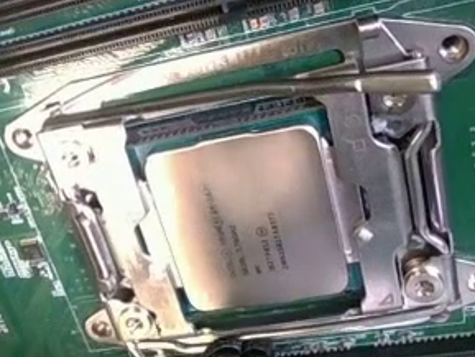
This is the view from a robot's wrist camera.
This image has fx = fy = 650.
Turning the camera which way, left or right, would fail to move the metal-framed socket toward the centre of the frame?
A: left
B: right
A: left
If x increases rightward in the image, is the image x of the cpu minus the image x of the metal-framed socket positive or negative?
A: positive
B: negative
B: negative
